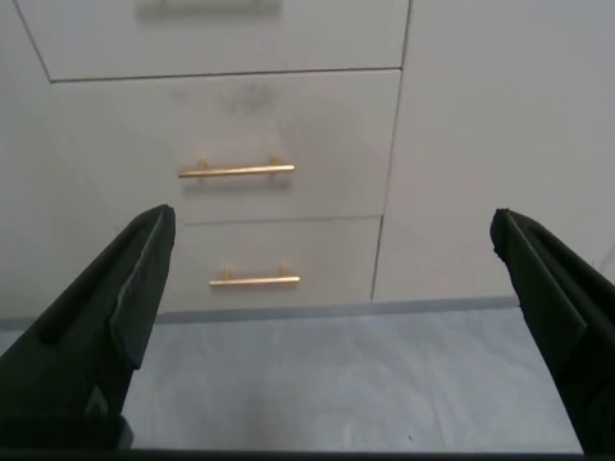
Based on this photo, what's the distance between the spot at (409, 372) and the spot at (109, 151), in mm? Answer in JSON.
Answer:
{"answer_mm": 604}
Need the closer of the spot at (556, 36) and the spot at (487, 391) to the camera. Answer in JSON.
Answer:
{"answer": "spot at (556, 36)"}
which one is more distant the spot at (377, 282) or the spot at (109, 151)
Answer in JSON.
Answer:
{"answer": "spot at (377, 282)"}
Compute the depth of the spot at (399, 131) in camera coordinates. Measure in mm. Answer in JSON.
Answer:
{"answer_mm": 559}
Range to the spot at (319, 255), in mm? Answer in JSON.
Answer:
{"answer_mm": 726}
What is the distance between the spot at (487, 391) and the spot at (377, 282), measured point to point, in mm? Answer in JSON.
Answer:
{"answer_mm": 265}
